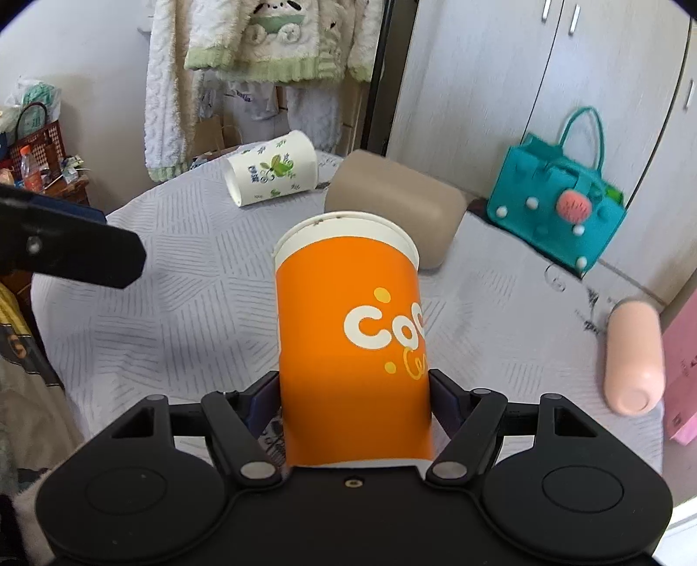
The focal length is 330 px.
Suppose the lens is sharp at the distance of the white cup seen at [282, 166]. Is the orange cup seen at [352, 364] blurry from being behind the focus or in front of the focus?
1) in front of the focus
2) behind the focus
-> 1
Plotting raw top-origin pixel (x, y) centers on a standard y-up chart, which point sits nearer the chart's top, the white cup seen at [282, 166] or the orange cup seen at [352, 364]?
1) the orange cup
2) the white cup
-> 1
